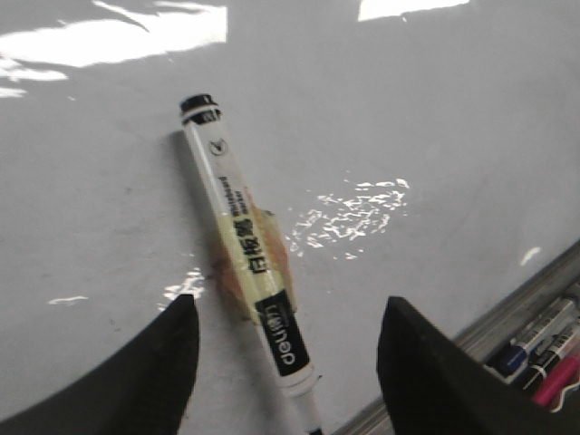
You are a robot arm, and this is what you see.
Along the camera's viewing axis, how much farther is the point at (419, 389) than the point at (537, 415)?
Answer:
0.8in
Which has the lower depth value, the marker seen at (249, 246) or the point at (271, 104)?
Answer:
The marker seen at (249, 246)
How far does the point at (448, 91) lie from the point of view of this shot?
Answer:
10.6in
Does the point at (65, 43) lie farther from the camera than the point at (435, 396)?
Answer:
Yes
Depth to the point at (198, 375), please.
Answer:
6.6in
